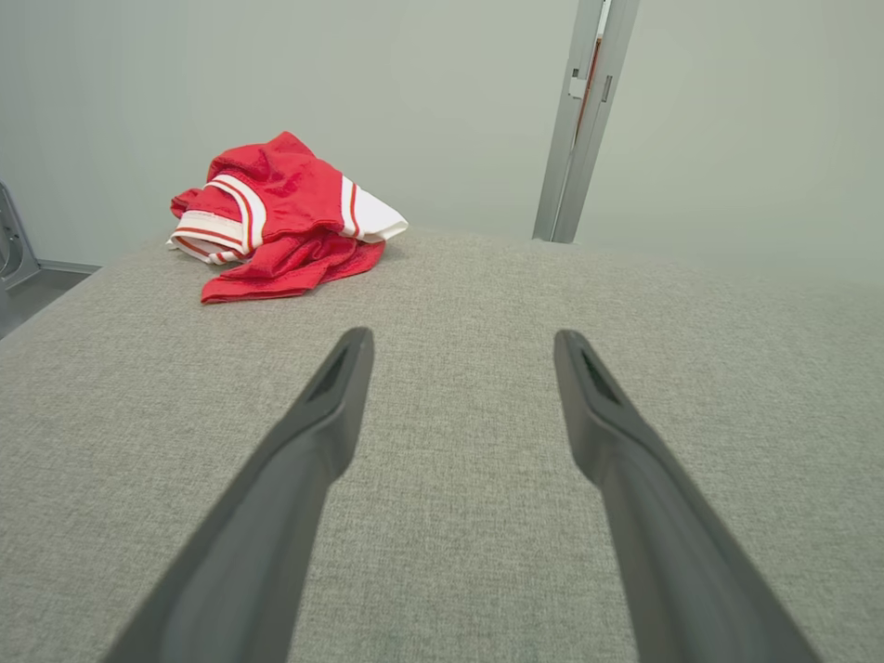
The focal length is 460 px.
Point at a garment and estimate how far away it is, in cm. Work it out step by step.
Location: (278, 216)
Opposite edges: (183, 251), (359, 188)
Apparent span = √((359 - 183)² + (251 - 188)²) = 187 px
True span ≈ 15.0 cm
Distance from the camera = focal length · true span / apparent span = 460 · 15.0 / 187 = 36.9 cm
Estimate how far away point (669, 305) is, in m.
0.358
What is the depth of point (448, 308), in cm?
32.3
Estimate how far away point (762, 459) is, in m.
0.236
